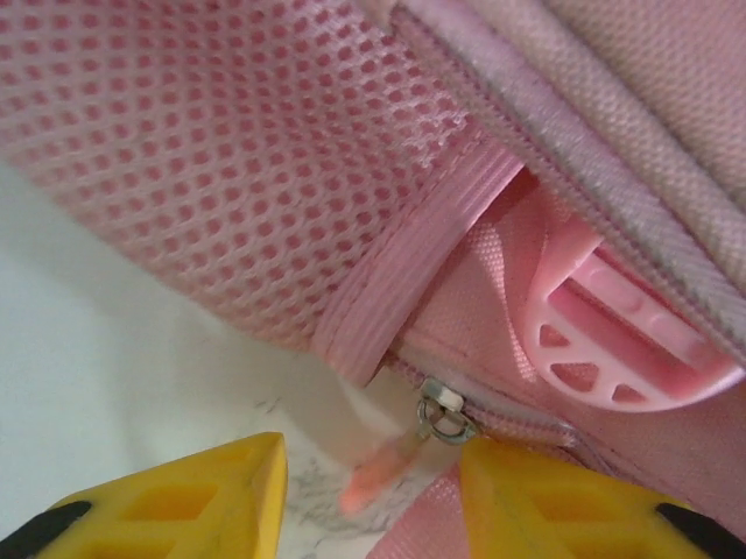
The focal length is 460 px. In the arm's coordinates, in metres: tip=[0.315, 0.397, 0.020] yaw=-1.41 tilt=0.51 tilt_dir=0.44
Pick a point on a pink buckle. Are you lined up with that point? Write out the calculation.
Pink buckle: at (604, 342)
Spot straight below the gripper: (379, 452)
Gap right in the picture ~ 0.039 m
Gap up in the picture ~ 0.026 m
Picture right, in the arm's axes = (cos(yaw), sin(yaw)) = (cos(-1.41), sin(-1.41)) = (0.160, -0.987)
Picture up, in the arm's axes = (-sin(yaw), cos(yaw)) = (0.987, 0.160)
Move = gap right * picture right + gap up * picture up = 0.039 * (0.160, -0.987) + 0.026 * (0.987, 0.160) = (0.032, -0.034) m
New position = tip + move = (0.315, 0.397) + (0.032, -0.034) = (0.347, 0.363) m
Distance to move = sqrt(0.032**2 + (-0.034)**2) = 0.047 m
Lined up (within 0.02 m)? 0.047 >= 0.02, so no
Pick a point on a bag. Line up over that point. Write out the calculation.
Bag: at (478, 197)
Spot straight below the gripper: (379, 452)
Gap right in the picture ~ 0.020 m
Gap up in the picture ~ 0.049 m
Picture right, in the arm's axes = (cos(yaw), sin(yaw)) = (cos(-1.41), sin(-1.41)) = (0.160, -0.987)
Picture up, in the arm's axes = (-sin(yaw), cos(yaw)) = (0.987, 0.160)
Move = gap right * picture right + gap up * picture up = 0.020 * (0.160, -0.987) + 0.049 * (0.987, 0.160) = (0.052, -0.012) m
New position = tip + move = (0.315, 0.397) + (0.052, -0.012) = (0.367, 0.385) m
Distance to move = sqrt(0.052**2 + (-0.012)**2) = 0.053 m
Lined up to begin with (within 0.02 m)? 0.053 >= 0.02, so no
